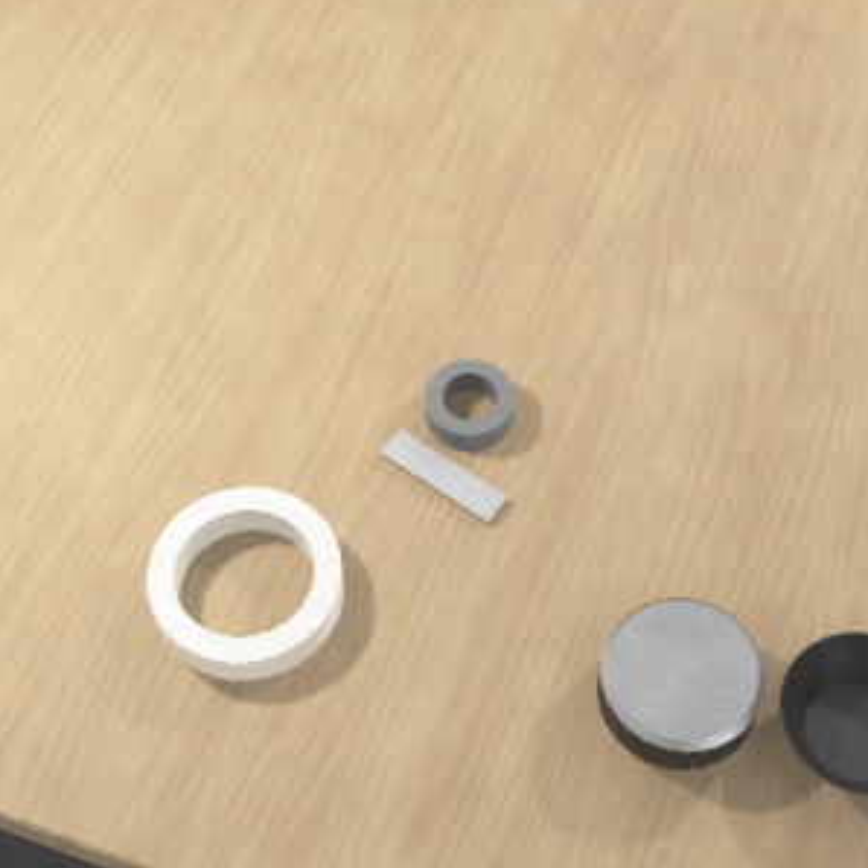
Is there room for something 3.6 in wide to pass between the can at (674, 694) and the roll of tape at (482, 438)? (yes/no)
Yes.
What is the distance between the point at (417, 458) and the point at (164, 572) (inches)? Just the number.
6.2
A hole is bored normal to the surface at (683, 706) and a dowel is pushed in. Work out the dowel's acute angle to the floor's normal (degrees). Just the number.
0
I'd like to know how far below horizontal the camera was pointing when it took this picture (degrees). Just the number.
59
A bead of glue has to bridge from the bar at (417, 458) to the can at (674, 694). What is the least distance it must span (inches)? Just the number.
3.9
